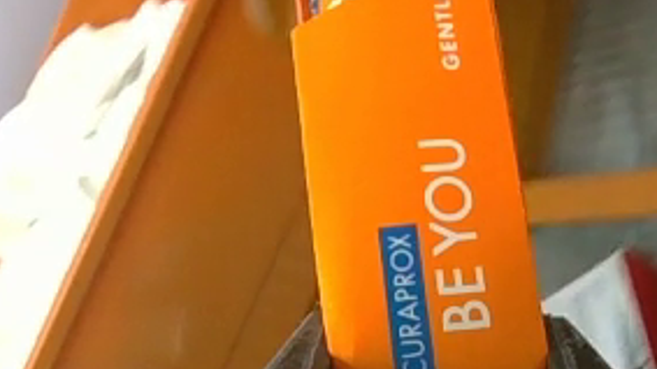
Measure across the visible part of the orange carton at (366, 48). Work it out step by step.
Actual span ≈ 3.1 cm
Edge pixels: (296, 57), (495, 34)
Apparent span = √((495 − 296)² + (57 − 34)²) = 200 px
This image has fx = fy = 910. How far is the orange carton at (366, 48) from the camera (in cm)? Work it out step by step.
Depth = focal length × actual span ÷ apparent span = 910 × 3.1 ÷ 200 = 14.1 cm
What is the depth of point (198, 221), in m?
0.485
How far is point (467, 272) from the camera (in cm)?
13.2
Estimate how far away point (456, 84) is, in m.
0.141
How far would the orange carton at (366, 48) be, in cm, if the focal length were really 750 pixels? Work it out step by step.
Depth = focal length × actual span ÷ apparent span = 750 × 3.1 ÷ 200 = 11.6 cm
